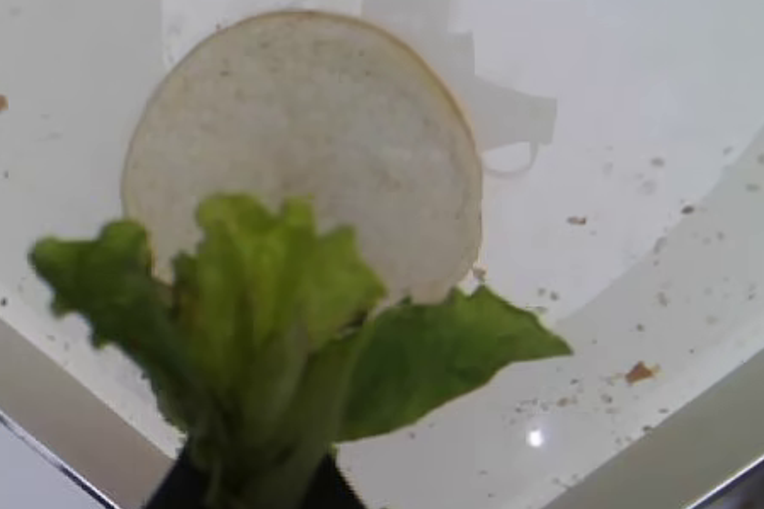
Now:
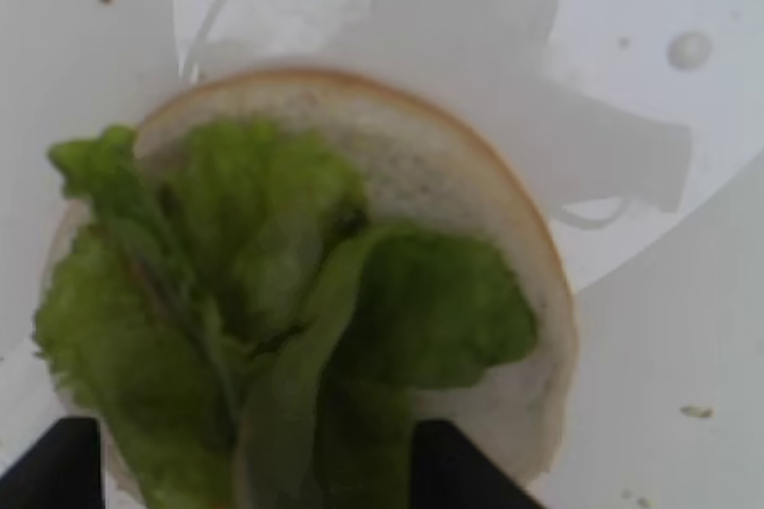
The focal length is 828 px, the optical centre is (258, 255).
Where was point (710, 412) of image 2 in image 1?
[586, 220]
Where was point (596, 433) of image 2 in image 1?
[511, 247]
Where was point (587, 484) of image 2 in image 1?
[512, 289]
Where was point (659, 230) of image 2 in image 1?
[526, 92]
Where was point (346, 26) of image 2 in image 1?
out of view
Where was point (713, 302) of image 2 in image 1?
[571, 137]
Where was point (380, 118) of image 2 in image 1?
[334, 30]
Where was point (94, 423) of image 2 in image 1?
on the gripper
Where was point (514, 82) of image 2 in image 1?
[419, 4]
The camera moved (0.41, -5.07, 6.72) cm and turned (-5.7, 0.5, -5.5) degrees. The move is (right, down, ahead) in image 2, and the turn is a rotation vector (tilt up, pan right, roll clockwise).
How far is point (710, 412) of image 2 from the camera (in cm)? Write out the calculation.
Match in image 1: (586, 220)
Lens distortion: small
Without the rotation = (586, 220) rotated by (5.7, -0.5, 5.5) degrees = (586, 169)
Disparity in y = 169 - 412 = -243 px
Pixels from centre = 169 - 255 = -86 px
Depth = (focal length * move down - pixels from centre * move ahead) / disparity = (828 * (-5.07) - (-86) * 6.72) / (-243) = (-4197.96 - (-577.92)) / (-243) = -3620.04 / (-243) = 14.9 cm
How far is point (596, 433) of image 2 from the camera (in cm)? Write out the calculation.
Match in image 1: (511, 247)
Lens distortion: small
Without the rotation = (511, 247) rotated by (5.7, -0.5, 5.5) degrees = (508, 189)
Disparity in y = 189 - 433 = -244 px
Pixels from centre = 189 - 255 = -66 px
Depth = (focal length * move down - pixels from centre * move ahead) / disparity = (828 * (-5.07) - (-66) * 6.72) / (-244) = (-4197.96 - (-443.52)) / (-244) = -3754.44 / (-244) = 15.4 cm
